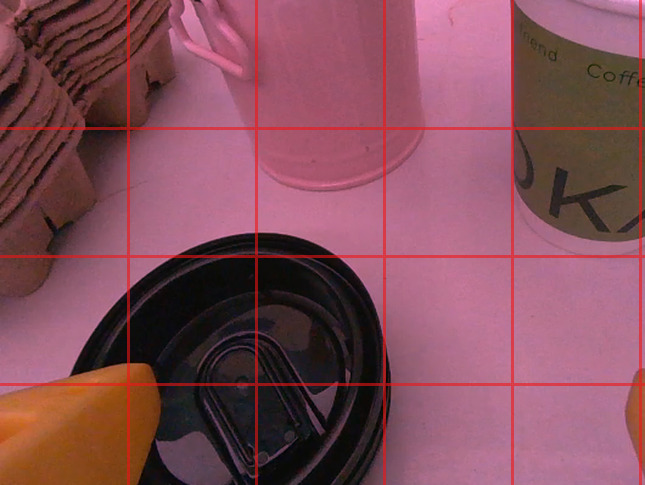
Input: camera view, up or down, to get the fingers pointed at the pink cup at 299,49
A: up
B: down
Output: A
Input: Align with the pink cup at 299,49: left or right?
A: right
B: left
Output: B
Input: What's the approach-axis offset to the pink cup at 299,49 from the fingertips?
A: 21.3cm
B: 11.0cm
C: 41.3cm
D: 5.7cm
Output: B
